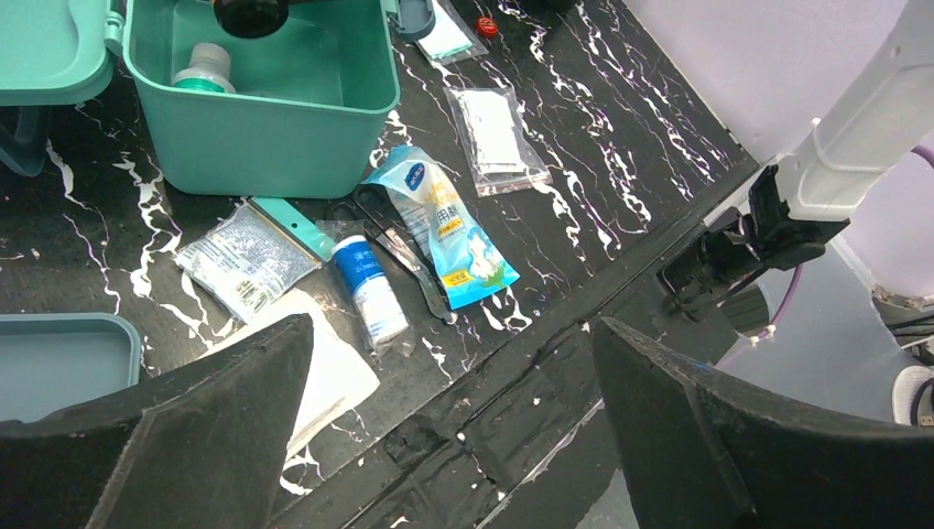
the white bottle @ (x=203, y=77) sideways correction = 188 millimetres to the left
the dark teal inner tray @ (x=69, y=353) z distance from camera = 294 millimetres
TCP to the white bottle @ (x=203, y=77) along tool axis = 253 millimetres
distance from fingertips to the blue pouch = 265 millimetres
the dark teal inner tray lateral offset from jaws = 241 millimetres to the left
